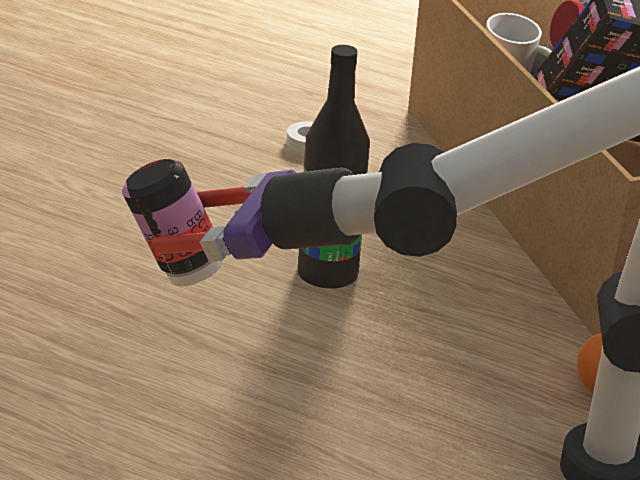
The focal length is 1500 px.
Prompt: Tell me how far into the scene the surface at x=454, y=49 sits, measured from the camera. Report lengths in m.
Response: Approximately 2.0 m

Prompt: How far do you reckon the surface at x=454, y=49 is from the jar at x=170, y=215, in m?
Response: Approximately 0.8 m

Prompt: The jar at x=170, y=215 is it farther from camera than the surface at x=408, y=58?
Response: No

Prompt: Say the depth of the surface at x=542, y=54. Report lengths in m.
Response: Approximately 2.1 m

